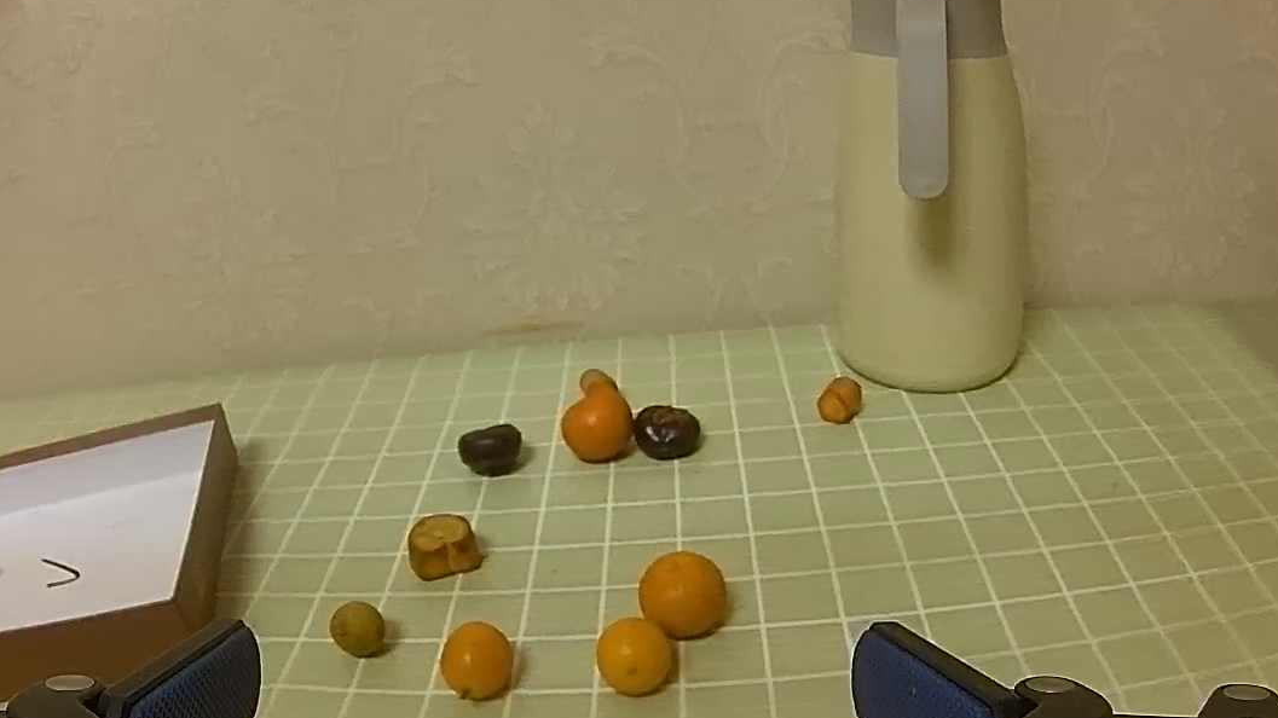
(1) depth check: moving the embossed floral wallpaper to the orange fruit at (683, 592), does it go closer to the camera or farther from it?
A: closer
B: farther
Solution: A
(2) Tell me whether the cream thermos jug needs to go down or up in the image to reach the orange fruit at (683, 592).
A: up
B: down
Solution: B
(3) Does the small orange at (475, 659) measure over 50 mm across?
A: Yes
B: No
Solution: B
